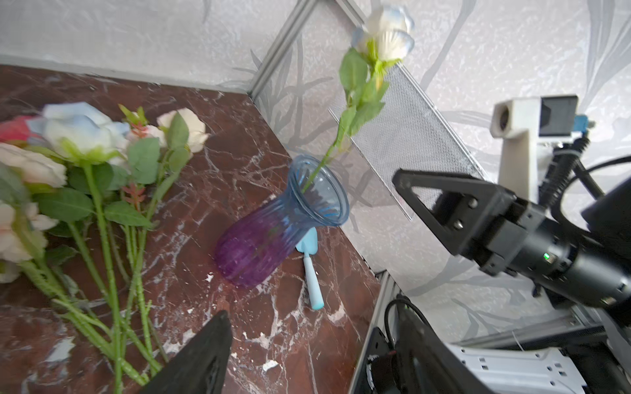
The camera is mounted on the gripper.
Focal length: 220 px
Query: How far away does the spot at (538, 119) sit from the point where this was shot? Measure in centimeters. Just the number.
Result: 18.2
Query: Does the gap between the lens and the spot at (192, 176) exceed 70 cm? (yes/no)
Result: No
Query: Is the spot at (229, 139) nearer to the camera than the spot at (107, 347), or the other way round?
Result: spot at (107, 347)
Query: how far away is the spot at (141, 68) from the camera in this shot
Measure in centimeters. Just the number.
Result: 48.0
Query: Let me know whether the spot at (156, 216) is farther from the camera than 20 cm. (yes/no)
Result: Yes
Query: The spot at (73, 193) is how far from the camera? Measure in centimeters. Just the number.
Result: 25.4
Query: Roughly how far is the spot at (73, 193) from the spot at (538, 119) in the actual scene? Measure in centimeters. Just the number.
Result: 47.1
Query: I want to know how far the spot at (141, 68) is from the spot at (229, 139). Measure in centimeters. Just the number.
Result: 21.9
